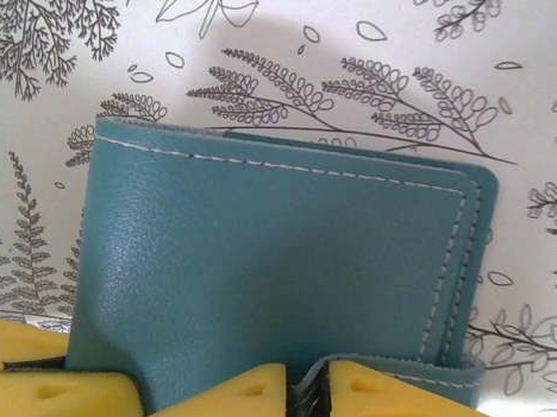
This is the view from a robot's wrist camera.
Depth to the card holder near x=276, y=267, please. Answer in inches.
3.5 inches
Where along the depth axis is the point at x=211, y=92, counting from the camera in inches?
4.5 inches
Find the distance between the point at x=314, y=219 and the camera. Answer in inches.
3.5 inches
How distant is the point at x=154, y=221 from the card holder near x=276, y=267 in inches?
1.0 inches
Find the depth of the point at x=154, y=221. Answer in inches.
3.4 inches
Guess how far the point at x=512, y=315 is from the lens. Answer in inches.
3.9 inches
